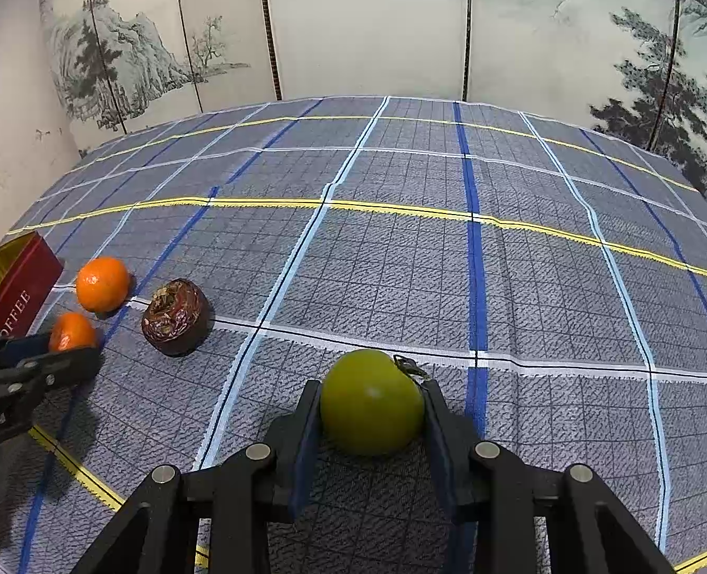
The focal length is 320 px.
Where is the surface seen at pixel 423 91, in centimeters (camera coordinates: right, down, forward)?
(16.8, -49.4, 68.8)

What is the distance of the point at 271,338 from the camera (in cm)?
14.9

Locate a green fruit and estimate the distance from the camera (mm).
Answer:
(371, 401), 91 mm

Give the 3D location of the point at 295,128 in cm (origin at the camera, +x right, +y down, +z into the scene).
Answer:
(-7.2, -19.6, 35.9)

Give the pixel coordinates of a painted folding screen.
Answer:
(372, 25)

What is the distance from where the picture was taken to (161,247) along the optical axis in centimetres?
21.2

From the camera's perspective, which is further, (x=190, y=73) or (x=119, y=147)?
(x=190, y=73)

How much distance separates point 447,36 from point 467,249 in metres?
0.702

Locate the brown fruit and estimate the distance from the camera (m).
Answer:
(177, 316), 0.139 m

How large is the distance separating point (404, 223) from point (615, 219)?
188 millimetres

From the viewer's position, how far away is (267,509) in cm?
5.9

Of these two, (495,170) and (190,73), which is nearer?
(495,170)

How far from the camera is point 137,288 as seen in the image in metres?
0.184

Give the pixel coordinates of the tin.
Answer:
(21, 287)

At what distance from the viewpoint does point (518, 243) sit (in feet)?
0.600

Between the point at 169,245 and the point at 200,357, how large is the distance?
0.371ft

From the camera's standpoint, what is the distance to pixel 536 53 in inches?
19.70

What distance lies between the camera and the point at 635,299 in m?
0.144

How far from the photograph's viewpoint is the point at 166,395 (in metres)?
0.130

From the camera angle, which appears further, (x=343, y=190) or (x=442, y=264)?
(x=343, y=190)

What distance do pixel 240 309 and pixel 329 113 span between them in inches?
13.42
